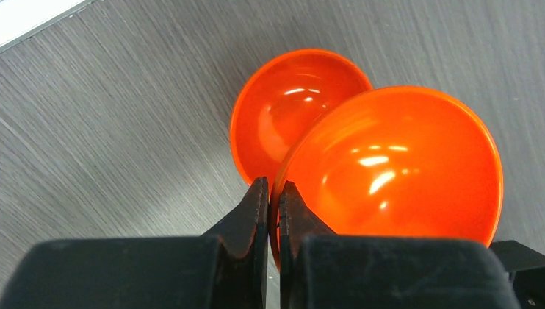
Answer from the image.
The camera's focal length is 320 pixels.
> How far is pixel (198, 215) from where the picture was taken, in cm?
27 centimeters
> Give the depth of pixel (283, 80) relative to the camera. Measure in cm.
23 centimeters
> For this image, is the camera closer to pixel (174, 50) or not, when compared with pixel (428, 171)? True or false?
false
